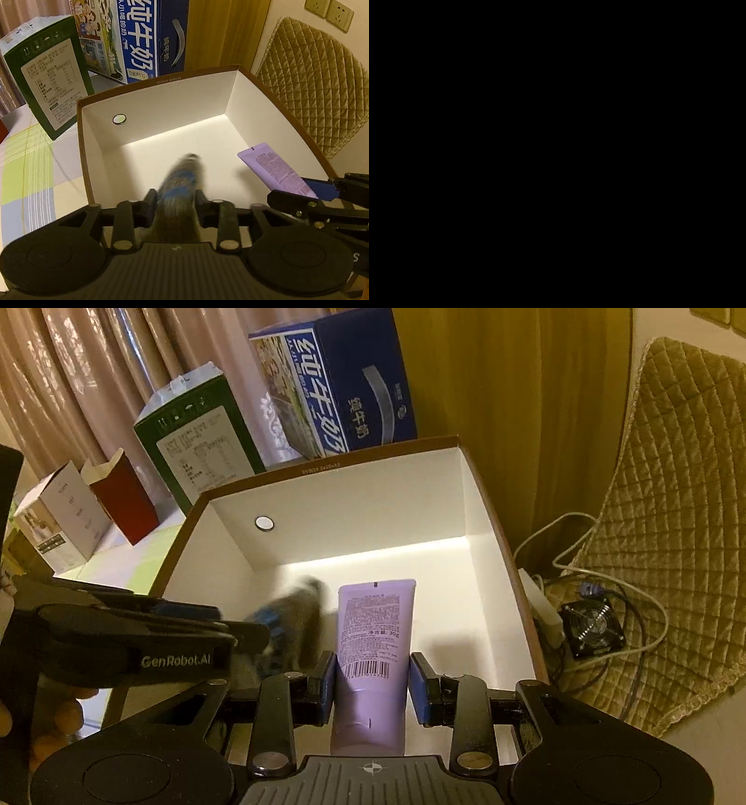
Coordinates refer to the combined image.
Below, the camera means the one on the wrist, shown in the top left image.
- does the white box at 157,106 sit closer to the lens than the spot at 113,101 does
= no
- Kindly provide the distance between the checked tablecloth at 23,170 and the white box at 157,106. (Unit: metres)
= 0.290
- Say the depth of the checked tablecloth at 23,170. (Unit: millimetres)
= 246
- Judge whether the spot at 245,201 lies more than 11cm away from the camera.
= yes
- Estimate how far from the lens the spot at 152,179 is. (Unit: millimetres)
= 266
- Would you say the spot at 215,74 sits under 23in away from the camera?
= yes
